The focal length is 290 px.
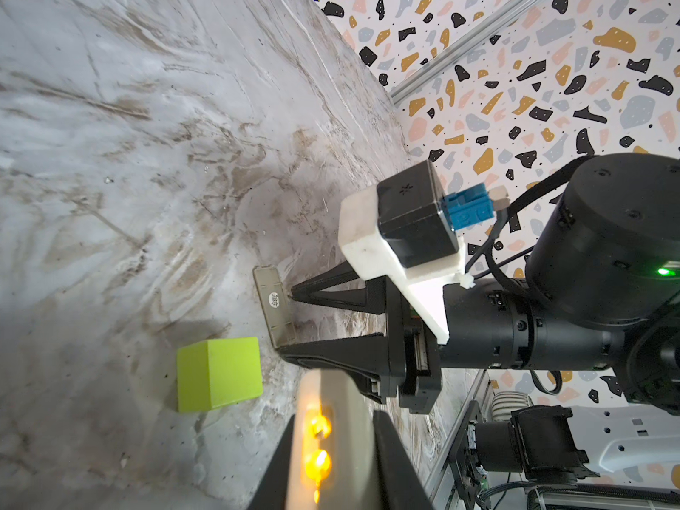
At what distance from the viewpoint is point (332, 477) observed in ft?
0.191

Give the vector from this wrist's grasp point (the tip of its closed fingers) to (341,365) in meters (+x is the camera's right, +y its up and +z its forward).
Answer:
(0.003, -0.010, 0.085)

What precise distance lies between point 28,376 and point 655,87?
967mm

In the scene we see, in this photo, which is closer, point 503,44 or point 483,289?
point 483,289

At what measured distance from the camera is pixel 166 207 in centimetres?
17.1

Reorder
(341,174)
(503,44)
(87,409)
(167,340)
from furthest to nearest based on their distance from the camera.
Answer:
(503,44)
(341,174)
(167,340)
(87,409)

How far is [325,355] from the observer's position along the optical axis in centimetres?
17.8

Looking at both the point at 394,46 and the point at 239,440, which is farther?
the point at 394,46

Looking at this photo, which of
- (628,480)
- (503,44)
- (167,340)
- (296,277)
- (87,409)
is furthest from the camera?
(503,44)

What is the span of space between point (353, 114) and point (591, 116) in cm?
54.7

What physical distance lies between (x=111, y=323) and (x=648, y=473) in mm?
944

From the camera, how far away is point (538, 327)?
17.0cm

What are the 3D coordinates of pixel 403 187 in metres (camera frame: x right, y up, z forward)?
(0.026, 0.025, 0.119)

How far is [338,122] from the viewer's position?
43.6 cm

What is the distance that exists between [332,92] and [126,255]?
0.401 meters

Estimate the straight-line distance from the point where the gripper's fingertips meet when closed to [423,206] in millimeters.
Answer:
81

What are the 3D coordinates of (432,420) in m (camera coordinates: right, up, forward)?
(0.124, -0.207, 0.375)

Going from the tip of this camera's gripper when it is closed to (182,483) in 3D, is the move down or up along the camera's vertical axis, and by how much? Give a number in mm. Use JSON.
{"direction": "down", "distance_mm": 47}

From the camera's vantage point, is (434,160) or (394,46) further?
(434,160)

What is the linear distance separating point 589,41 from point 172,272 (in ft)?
3.002

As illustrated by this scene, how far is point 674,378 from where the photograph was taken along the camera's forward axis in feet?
0.499

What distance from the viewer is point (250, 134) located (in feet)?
0.846

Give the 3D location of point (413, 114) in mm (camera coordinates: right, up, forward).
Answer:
(211, 375, 848)

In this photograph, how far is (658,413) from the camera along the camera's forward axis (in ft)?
1.028

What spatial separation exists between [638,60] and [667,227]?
78.2cm

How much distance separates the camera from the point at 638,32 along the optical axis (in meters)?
0.614

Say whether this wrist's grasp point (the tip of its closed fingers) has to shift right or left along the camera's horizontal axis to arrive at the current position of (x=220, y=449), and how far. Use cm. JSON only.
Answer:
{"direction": "left", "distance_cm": 6.2}
